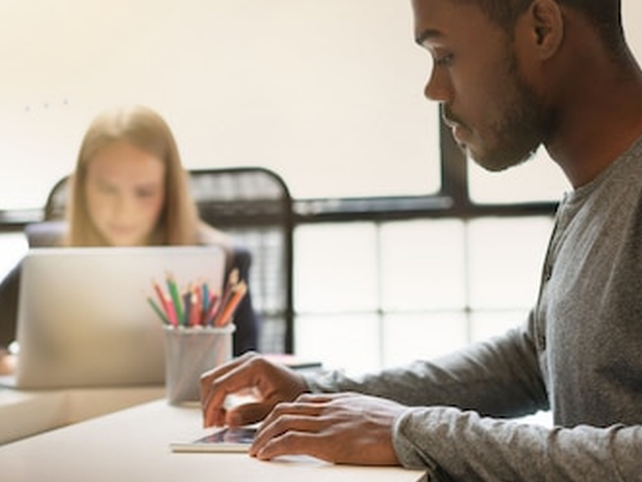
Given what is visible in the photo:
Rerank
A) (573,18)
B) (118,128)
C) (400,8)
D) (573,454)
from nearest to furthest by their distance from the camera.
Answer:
(573,454) → (573,18) → (118,128) → (400,8)

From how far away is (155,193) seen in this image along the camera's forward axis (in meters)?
2.95

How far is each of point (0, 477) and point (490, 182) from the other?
264cm

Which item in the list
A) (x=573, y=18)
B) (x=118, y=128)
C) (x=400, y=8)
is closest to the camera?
(x=573, y=18)

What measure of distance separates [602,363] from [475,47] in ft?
1.13

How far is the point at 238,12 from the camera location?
3.85 m

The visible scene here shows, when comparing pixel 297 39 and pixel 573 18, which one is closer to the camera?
pixel 573 18

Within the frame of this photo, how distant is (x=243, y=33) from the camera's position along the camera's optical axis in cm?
385

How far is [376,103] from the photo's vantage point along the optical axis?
3.78 meters

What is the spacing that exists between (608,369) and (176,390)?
83 cm

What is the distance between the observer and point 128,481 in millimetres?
1242

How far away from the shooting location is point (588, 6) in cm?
136

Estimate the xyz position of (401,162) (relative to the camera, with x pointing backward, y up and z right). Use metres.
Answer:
(-3.79, 0.21, 0.22)

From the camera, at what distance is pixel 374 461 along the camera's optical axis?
4.27ft

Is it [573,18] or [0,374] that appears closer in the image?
[573,18]

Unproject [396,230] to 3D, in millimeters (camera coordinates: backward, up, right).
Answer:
(-3837, 29, 208)

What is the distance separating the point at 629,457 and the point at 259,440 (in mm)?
401

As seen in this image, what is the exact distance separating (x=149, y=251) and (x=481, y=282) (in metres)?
1.89

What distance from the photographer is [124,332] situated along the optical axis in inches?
85.1

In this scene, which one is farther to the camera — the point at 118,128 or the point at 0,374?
the point at 118,128

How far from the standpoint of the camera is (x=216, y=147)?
3.85 m

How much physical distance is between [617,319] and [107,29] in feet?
9.54

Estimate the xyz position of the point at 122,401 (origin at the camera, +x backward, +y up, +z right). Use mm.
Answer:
(-2106, -247, -305)
